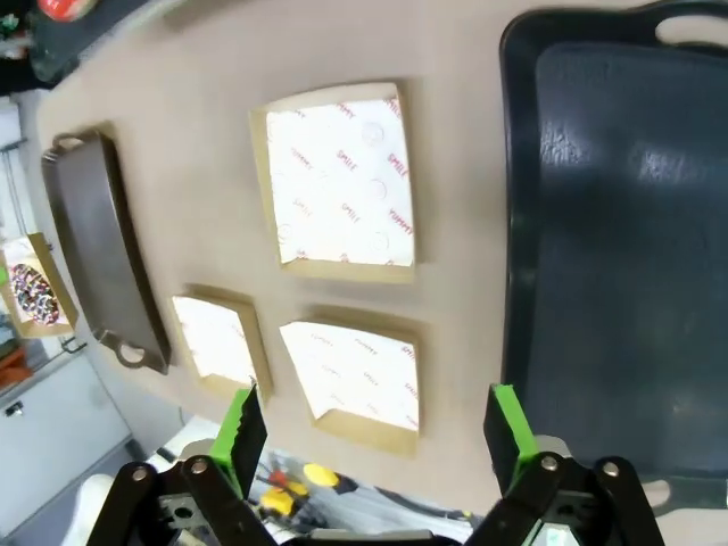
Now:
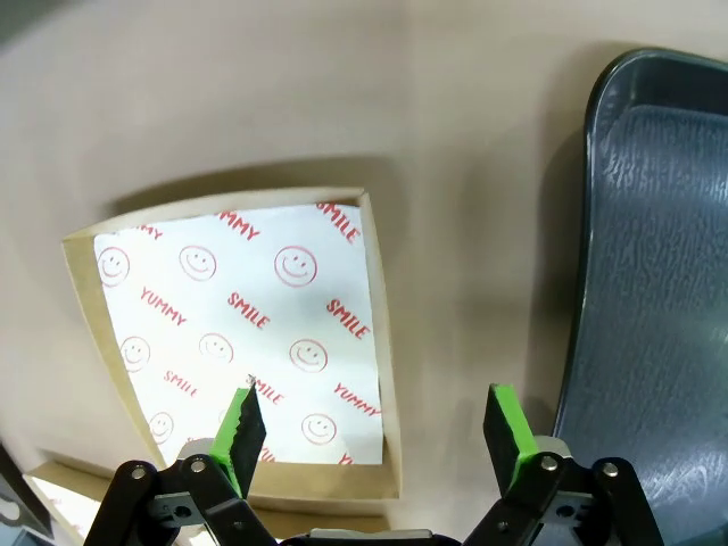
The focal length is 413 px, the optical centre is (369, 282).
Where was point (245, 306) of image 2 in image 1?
[345, 157]
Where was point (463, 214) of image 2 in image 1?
[458, 106]
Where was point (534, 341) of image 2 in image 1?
[506, 189]
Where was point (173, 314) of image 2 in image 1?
[306, 163]
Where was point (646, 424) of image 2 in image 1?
[603, 278]
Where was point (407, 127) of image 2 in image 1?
[428, 61]
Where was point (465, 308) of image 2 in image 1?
[462, 162]
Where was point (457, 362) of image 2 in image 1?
[459, 198]
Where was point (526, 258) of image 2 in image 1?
[495, 133]
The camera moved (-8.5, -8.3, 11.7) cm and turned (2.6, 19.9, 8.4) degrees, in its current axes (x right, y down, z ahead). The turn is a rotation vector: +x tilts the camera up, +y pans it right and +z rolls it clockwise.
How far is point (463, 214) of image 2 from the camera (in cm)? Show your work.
Match in image 1: (458, 106)
Lens distortion: too large to triangulate
Depth by eye ≈ 15.0 cm
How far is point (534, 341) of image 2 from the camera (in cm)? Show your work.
Match in image 1: (506, 189)
Lens distortion: too large to triangulate
Depth by eye ≈ 17.0 cm
